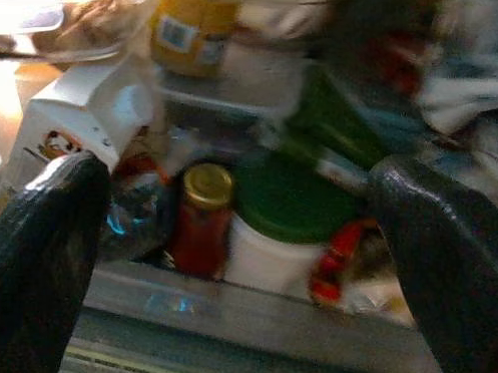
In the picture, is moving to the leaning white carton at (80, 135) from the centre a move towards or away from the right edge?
Away from.
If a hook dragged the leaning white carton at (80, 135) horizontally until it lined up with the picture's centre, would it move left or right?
Right.
